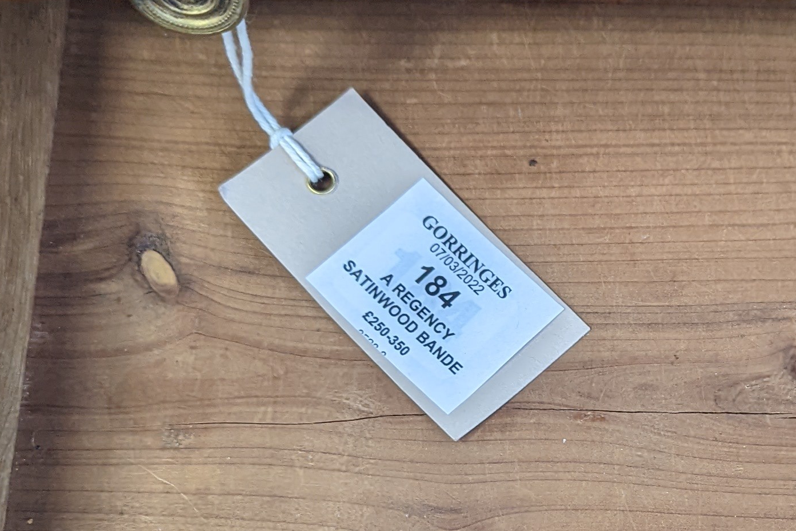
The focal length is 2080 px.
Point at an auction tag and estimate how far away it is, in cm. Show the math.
Pixel: (403, 267)
Edge pixels: (272, 151), (524, 384)
Apparent size = sqrt((524 - 272)^2 + (384 - 151)^2) = 343 px
Physical size ≈ 10.7 cm
Depth = focal length * physical size / apparent size = 2080 * 10.7 / 343 = 64.9 cm
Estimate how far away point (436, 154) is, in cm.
66.2
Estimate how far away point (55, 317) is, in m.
0.65
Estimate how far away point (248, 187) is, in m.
0.66
